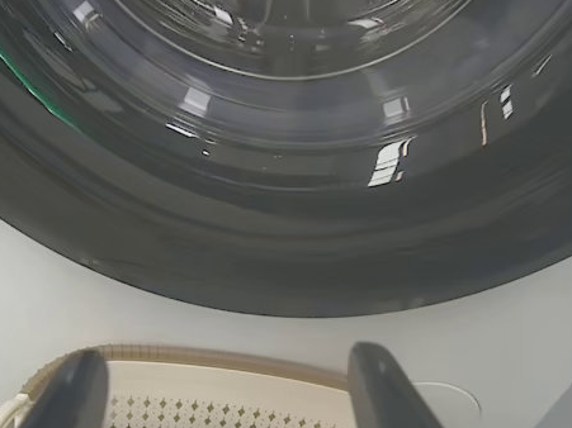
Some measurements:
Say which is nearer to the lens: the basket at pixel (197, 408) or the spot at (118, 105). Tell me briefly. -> the spot at (118, 105)
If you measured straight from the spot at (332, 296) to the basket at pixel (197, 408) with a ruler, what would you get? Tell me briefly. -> Around 0.170 metres.
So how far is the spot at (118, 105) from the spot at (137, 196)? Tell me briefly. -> About 0.049 metres apart.
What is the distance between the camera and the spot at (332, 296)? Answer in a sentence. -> The spot at (332, 296) sits about 0.380 metres away.
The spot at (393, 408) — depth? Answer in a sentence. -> The depth is 0.094 metres.
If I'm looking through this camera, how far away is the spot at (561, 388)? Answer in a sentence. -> I'd estimate 0.514 metres.
